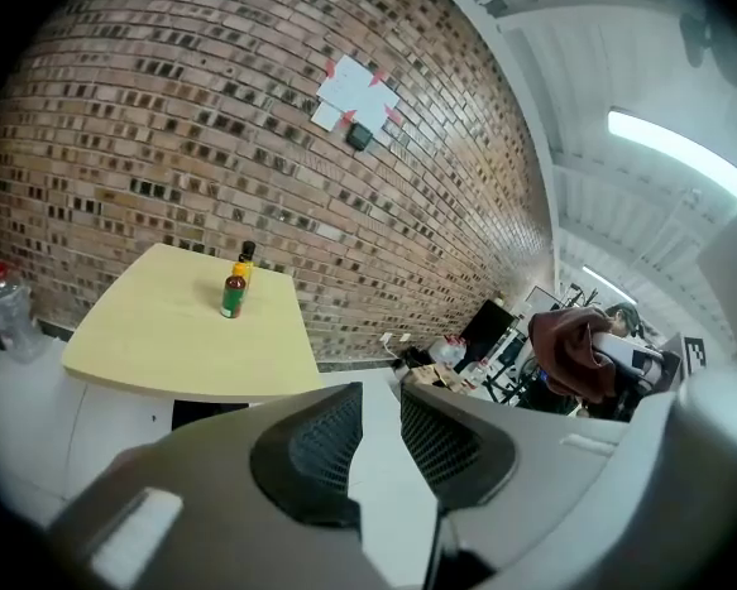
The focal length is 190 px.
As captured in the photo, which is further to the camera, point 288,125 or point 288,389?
point 288,125

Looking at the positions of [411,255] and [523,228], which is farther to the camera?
[523,228]

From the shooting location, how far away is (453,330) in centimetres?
210.2

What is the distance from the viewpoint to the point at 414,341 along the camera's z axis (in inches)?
70.79

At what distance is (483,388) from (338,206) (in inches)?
105.49

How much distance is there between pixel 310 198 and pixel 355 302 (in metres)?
0.651

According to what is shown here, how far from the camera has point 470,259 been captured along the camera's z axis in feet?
4.860

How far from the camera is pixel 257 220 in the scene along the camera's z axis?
0.690 meters

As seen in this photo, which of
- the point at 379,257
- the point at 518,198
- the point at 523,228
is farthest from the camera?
the point at 523,228

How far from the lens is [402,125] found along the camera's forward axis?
26.97 inches

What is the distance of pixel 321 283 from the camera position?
99.6cm

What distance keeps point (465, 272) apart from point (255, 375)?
1.656 meters

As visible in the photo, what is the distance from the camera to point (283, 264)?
846 mm

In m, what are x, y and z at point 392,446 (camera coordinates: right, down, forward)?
(0.154, 1.051, 1.110)

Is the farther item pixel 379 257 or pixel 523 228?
pixel 523 228

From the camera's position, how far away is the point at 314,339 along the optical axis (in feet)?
3.909

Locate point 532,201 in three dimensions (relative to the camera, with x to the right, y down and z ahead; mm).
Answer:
(1669, -964, 1445)

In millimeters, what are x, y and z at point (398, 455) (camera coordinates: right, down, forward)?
(194, 1098, 1067)

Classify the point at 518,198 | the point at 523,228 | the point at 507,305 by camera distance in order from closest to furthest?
the point at 518,198 < the point at 523,228 < the point at 507,305

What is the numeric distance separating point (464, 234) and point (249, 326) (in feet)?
4.597

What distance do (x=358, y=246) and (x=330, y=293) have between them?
0.992 feet

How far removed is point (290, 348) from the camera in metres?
0.507

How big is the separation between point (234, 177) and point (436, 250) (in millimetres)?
1186
